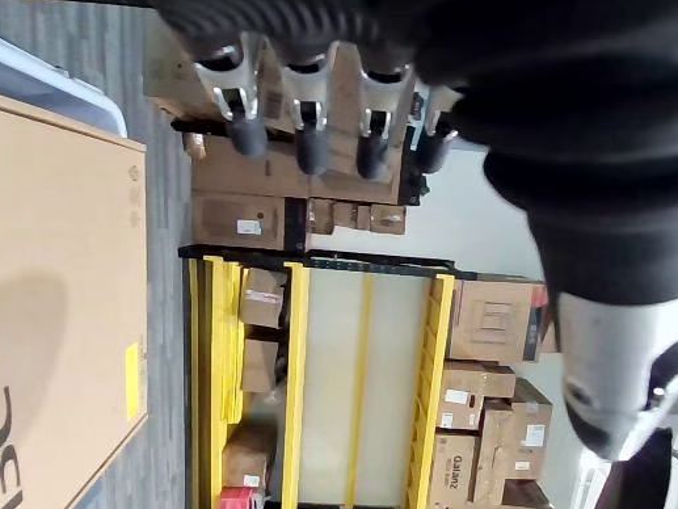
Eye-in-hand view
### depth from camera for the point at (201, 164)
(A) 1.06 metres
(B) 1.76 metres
B

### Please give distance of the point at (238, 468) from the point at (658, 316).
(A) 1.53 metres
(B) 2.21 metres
B

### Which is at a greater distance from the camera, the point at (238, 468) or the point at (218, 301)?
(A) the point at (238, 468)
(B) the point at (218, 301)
A

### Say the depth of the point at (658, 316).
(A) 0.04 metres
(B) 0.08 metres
B

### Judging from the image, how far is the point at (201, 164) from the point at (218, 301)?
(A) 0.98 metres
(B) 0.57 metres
B

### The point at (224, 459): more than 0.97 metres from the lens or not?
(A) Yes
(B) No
A

